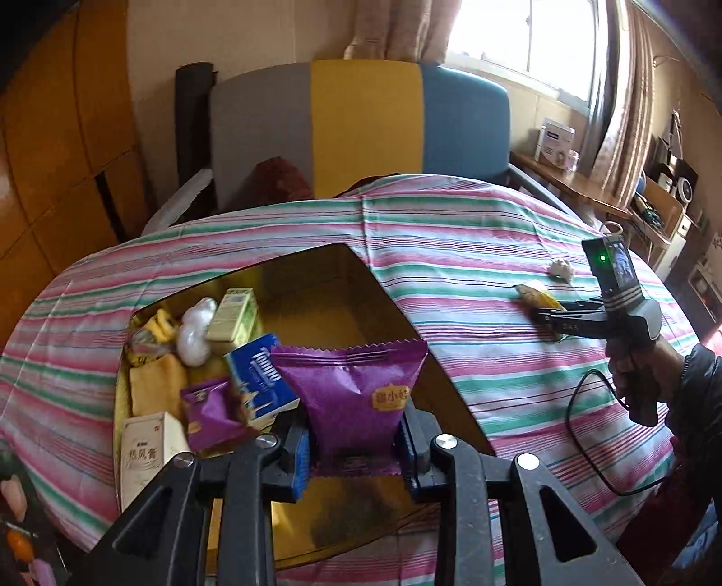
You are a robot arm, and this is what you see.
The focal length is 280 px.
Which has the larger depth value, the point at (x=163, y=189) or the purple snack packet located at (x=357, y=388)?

The point at (x=163, y=189), I'd say.

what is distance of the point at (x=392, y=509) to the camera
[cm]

Maybe 17.2 centimeters.

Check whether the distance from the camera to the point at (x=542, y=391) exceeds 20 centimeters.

Yes.

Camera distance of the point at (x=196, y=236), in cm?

About 43.3 centimeters from the camera.

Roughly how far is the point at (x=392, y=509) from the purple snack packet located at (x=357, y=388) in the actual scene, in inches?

Approximately 6.0 inches.

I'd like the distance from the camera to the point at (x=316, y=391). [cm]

About 9.2 centimeters.

